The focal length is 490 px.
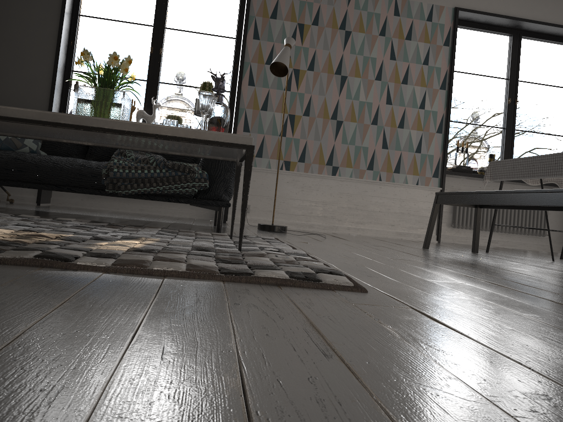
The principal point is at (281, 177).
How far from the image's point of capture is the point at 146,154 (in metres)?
3.53

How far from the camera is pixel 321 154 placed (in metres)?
5.14

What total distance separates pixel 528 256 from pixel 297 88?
8.91ft

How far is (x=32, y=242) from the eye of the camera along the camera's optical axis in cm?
161

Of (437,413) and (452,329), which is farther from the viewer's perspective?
(452,329)

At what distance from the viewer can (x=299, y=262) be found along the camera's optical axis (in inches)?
69.6

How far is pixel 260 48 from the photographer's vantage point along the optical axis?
5.09m

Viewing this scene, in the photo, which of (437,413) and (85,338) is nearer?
(437,413)

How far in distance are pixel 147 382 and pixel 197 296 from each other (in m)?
0.53

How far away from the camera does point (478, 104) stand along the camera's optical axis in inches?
1539

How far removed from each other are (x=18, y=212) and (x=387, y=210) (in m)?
3.50

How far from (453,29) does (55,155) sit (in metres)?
4.27

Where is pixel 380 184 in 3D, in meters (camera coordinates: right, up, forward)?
(1.06, -0.08, 5.21)

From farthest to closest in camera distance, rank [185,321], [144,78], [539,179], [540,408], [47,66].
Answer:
[144,78], [47,66], [539,179], [185,321], [540,408]

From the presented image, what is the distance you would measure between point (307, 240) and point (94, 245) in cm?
200

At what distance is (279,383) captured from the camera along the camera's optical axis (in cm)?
62

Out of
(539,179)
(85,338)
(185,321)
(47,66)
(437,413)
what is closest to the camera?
(437,413)

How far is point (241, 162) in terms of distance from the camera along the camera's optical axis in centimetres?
273

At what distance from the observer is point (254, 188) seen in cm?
501

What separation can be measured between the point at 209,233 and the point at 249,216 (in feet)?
6.86

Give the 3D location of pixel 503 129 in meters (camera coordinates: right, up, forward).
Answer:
(2.62, 0.57, 5.73)

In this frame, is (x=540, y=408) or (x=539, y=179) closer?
(x=540, y=408)

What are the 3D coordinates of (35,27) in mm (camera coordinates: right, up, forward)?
(-2403, 1466, 4752)
